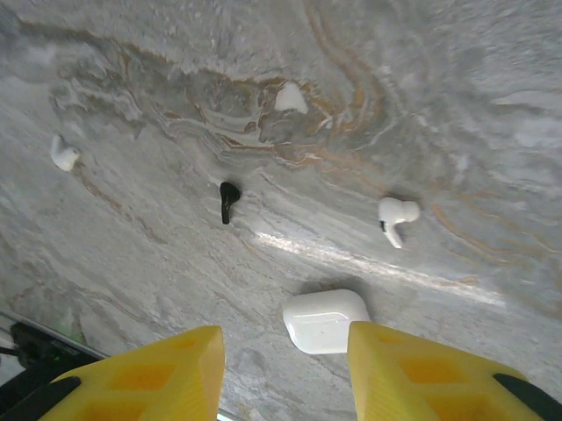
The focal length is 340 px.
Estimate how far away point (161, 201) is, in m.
0.28
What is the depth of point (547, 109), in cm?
16.2
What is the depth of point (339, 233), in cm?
22.5
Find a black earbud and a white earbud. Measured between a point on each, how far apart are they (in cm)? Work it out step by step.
Black earbud: at (231, 195), depth ≈ 24.2 cm
White earbud: at (65, 155), depth ≈ 29.5 cm
Difference across the image ≈ 15.7 cm
Depth difference = 29.5 - 24.2 = 5.3 cm
Distance = √(difference across the image² + depth difference²) = √(15.7² + 5.3²) = 16.6 cm
